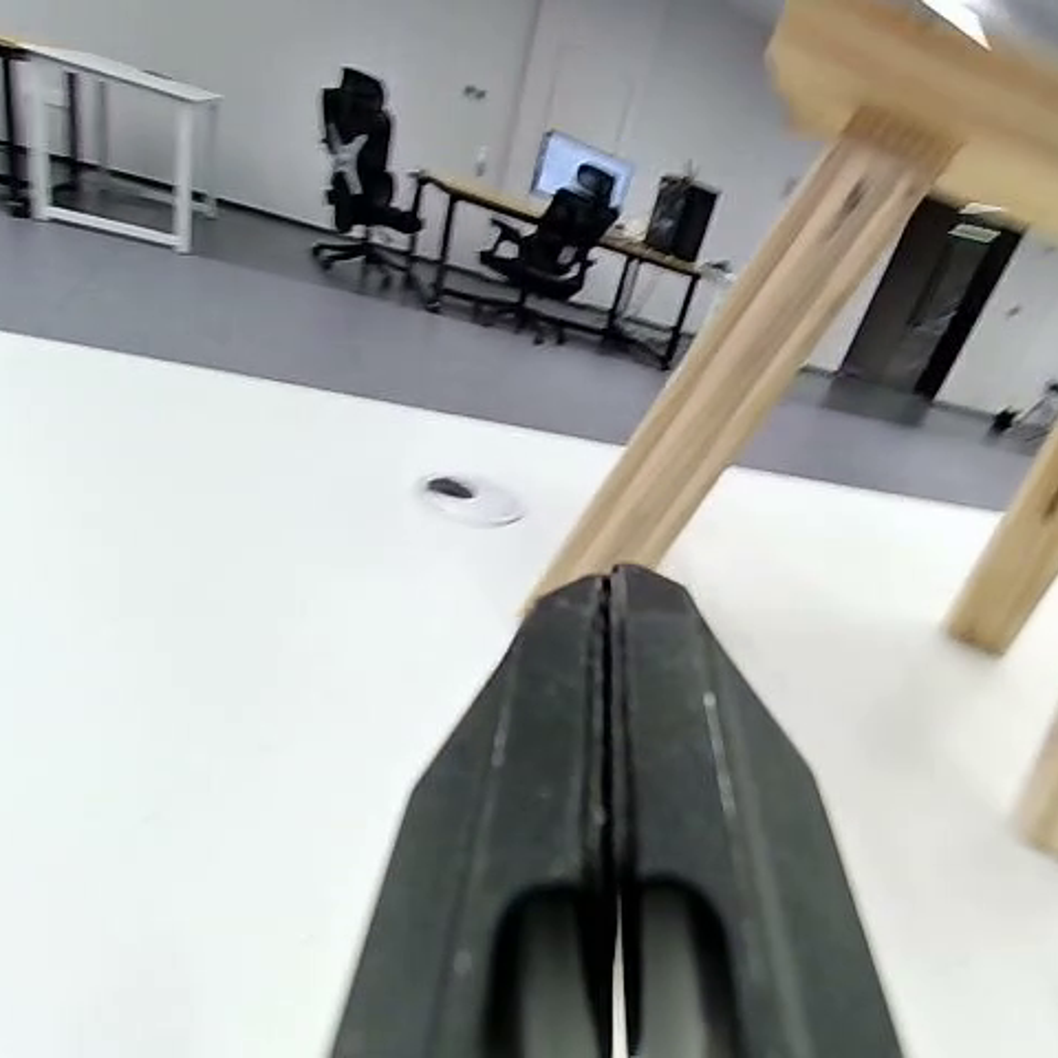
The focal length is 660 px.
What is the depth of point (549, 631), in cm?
7.4
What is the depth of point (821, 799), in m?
0.062
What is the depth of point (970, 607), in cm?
42.9
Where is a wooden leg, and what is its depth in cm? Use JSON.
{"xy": [873, 177], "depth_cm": 21.5}
